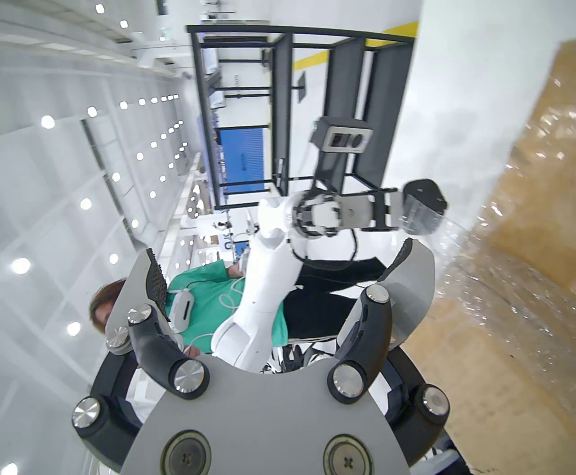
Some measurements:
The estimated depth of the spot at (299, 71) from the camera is 2323 mm.
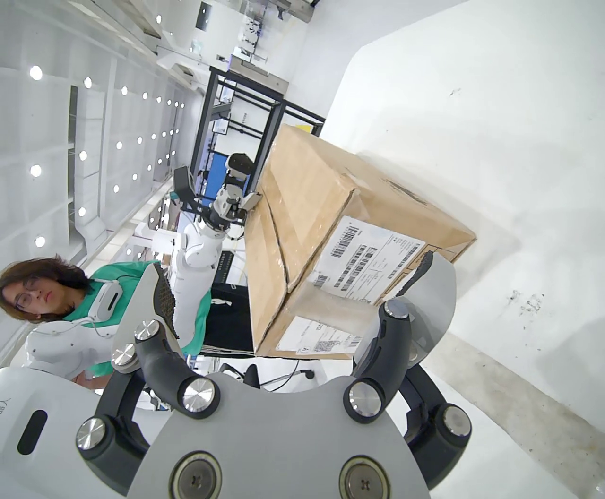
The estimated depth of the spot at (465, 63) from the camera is 249 mm.
